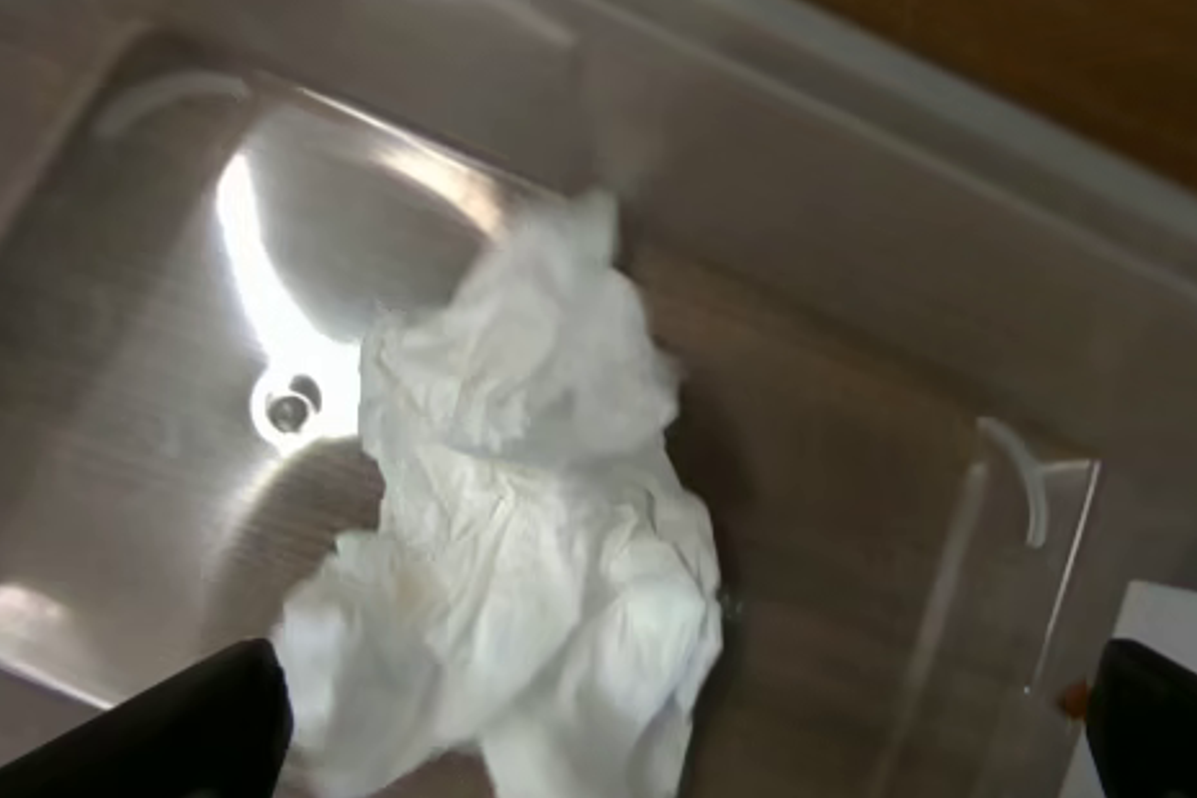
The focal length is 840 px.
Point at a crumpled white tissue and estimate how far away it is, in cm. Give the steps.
Position in the image: (528, 541)
Edges: (380, 473), (719, 576)
Size in pixels = sqrt((719 - 380)^2 + (576 - 473)^2) = 354 px
True size: about 7.8 cm
Distance from the camera = focal length * true size / size in pixels = 840 * 7.8 / 354 = 18.5 cm
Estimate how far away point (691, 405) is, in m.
0.22
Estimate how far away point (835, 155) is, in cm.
16.4
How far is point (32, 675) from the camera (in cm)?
19.4
